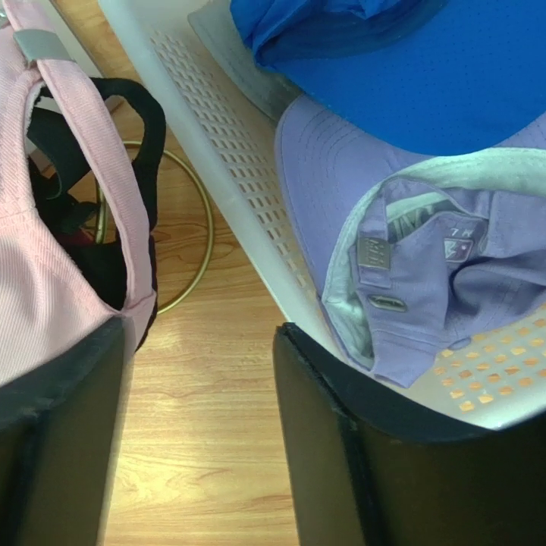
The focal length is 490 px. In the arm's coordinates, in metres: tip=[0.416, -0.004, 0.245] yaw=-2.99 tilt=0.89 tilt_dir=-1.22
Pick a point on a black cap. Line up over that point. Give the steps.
Black cap: pixel (106, 268)
Spot straight below the gripper: (273, 288)
Gap right in the picture ≈ -0.052 m
Gap up in the picture ≈ 0.018 m
Picture right, in the arm's axes = (cos(yaw), sin(yaw)) = (cos(-2.99), sin(-2.99)) = (-0.989, -0.151)
Picture up, in the arm's axes = (-sin(yaw), cos(yaw)) = (0.151, -0.989)
Move = gap right * picture right + gap up * picture up = -0.052 * (-0.989, -0.151) + 0.018 * (0.151, -0.989) = (0.054, -0.010) m
Target = tip + move = (0.416, -0.004) + (0.054, -0.010) = (0.470, -0.014) m
Length of the move = sqrt(0.054^2 + (-0.010)^2) = 0.055 m
Lined up to begin with (within 0.02 m)? 0.055 >= 0.02, so no
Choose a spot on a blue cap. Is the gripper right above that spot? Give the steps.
Blue cap: pixel (452, 69)
Spot straight below the gripper: (273, 288)
Gap right in the picture ≈ 0.108 m
Gap up in the picture ≈ 0.128 m
Picture right, in the arm's axes = (cos(yaw), sin(yaw)) = (cos(-2.99), sin(-2.99)) = (-0.989, -0.151)
Picture up, in the arm's axes = (-sin(yaw), cos(yaw)) = (0.151, -0.989)
Move = gap right * picture right + gap up * picture up = 0.108 * (-0.989, -0.151) + 0.128 * (0.151, -0.989) = (-0.087, -0.143) m
Target = tip + move = (0.416, -0.004) + (-0.087, -0.143) = (0.329, -0.147) m
Length of the move = sqrt((-0.087)^2 + (-0.143)^2) = 0.167 m
Lined up (within 0.02 m)? 0.167 >= 0.02, so no
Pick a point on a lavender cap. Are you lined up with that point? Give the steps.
Lavender cap: pixel (428, 238)
Spot straight below the gripper: (273, 288)
Gap right in the picture ≈ 0.098 m
Gap up in the picture ≈ 0.035 m
Picture right, in the arm's axes = (cos(yaw), sin(yaw)) = (cos(-2.99), sin(-2.99)) = (-0.989, -0.151)
Picture up, in the arm's axes = (-sin(yaw), cos(yaw)) = (0.151, -0.989)
Move = gap right * picture right + gap up * picture up = 0.098 * (-0.989, -0.151) + 0.035 * (0.151, -0.989) = (-0.092, -0.049) m
Target = tip + move = (0.416, -0.004) + (-0.092, -0.049) = (0.324, -0.053) m
Length of the move = sqrt((-0.092)^2 + (-0.049)^2) = 0.104 m
Lined up (within 0.02 m)? 0.104 >= 0.02, so no
